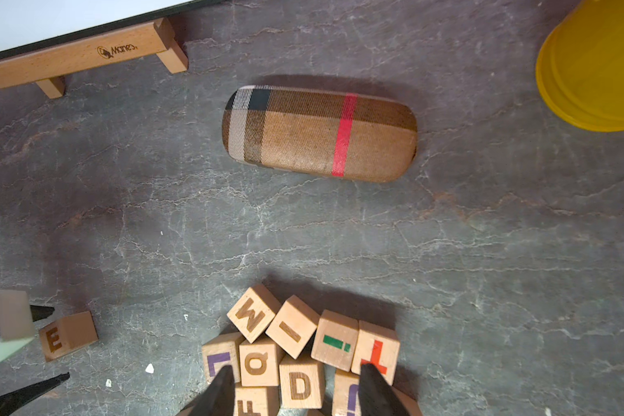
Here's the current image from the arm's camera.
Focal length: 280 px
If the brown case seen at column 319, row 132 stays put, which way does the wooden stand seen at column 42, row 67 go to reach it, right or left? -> right
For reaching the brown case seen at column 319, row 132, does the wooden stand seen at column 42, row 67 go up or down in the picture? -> down
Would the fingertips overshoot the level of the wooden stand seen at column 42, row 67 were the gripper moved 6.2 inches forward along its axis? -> No
